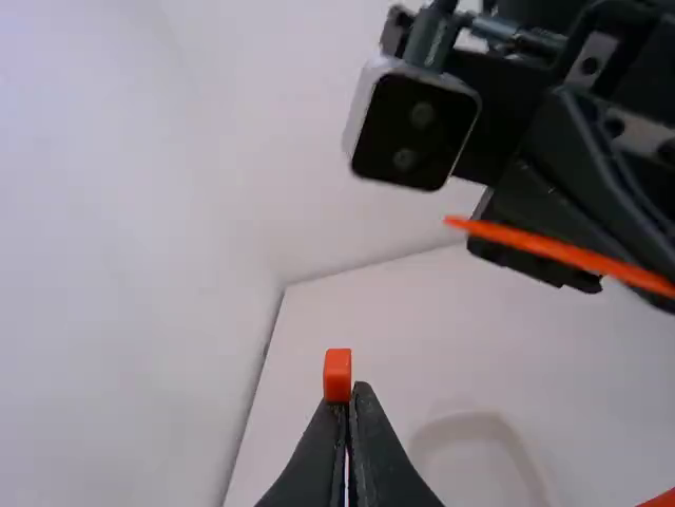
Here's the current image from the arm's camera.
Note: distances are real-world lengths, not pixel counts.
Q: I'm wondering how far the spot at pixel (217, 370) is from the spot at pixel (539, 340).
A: 0.50 metres
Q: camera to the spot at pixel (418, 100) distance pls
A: 0.14 metres
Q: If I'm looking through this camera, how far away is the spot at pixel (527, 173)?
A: 0.14 metres
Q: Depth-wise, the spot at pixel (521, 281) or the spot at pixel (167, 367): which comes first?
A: the spot at pixel (167, 367)
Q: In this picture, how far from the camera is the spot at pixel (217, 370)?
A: 0.65 metres
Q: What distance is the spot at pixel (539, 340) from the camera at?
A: 0.62 metres
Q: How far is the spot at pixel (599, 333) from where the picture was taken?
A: 0.60 metres
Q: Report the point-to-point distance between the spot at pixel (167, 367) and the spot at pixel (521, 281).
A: 0.62 metres
